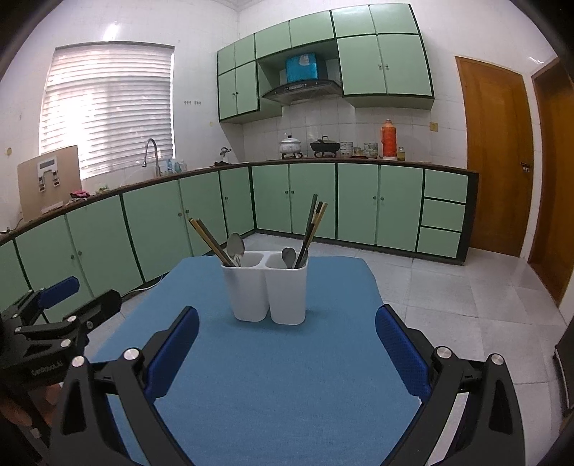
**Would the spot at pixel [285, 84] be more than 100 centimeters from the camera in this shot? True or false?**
True

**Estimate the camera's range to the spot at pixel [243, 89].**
198.8 centimeters

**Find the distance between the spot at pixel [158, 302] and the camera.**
46.7 centimeters

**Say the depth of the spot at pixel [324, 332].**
37.2 centimeters

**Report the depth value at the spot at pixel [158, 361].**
6.7 centimeters

